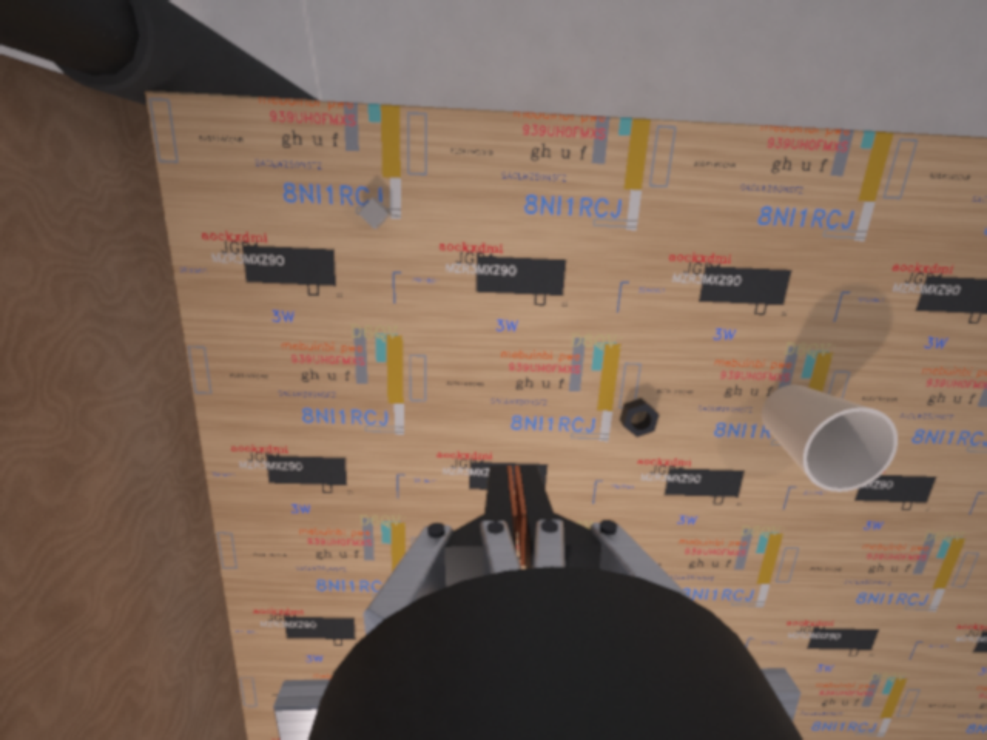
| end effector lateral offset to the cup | Right 33 centimeters |
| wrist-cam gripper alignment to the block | Left 10 centimeters; up 8 centimeters |
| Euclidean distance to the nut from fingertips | 36 centimeters |
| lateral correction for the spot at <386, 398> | Left 11 centimeters |
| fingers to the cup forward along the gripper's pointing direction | 27 centimeters |
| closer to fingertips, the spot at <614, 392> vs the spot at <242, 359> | The spot at <614, 392> |
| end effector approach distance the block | 30 centimeters |
